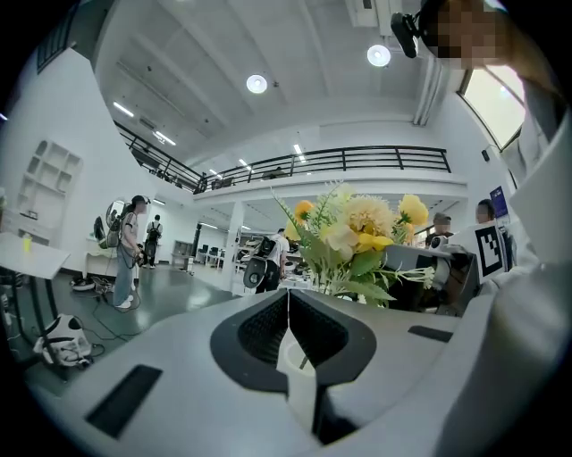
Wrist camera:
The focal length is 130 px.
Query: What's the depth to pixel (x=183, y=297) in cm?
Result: 206 centimetres
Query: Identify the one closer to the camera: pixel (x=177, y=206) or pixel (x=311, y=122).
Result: Pixel (x=311, y=122)
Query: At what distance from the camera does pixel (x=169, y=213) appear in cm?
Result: 433 centimetres
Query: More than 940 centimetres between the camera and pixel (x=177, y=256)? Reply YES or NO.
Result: NO
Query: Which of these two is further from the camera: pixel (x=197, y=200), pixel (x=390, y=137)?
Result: Pixel (x=197, y=200)
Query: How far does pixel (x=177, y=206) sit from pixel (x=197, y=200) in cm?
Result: 130 centimetres
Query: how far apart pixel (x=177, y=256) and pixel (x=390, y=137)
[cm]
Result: 836 centimetres
